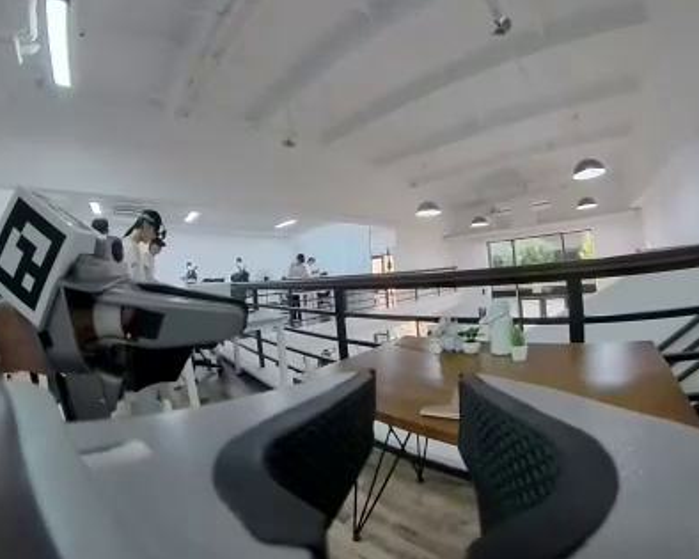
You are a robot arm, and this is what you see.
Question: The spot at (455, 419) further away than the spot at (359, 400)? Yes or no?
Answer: Yes

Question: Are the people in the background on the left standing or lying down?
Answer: Standing

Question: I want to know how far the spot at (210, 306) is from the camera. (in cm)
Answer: 19.6

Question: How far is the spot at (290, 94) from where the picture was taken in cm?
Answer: 326.9

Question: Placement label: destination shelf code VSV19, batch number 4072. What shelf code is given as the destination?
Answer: The destination shelf code is VSV19.

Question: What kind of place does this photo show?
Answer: It shows a bright, open indoor workspace with white walls, tables, chairs and a dark railing.

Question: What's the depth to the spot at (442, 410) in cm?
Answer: 52.3

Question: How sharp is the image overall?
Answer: The image is rather soft and blurry, with little fine detail.

